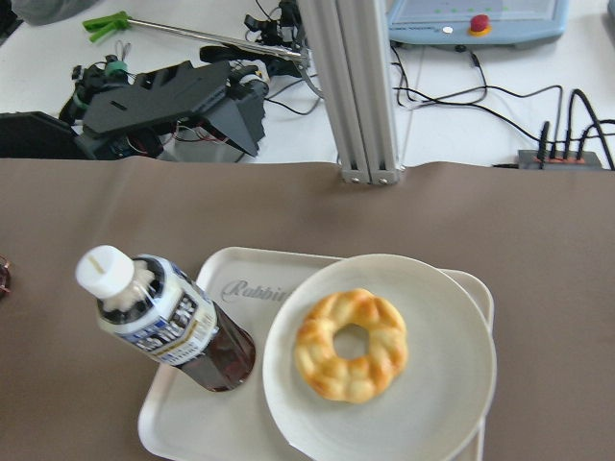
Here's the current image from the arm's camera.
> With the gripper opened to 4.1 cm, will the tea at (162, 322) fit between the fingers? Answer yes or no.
No
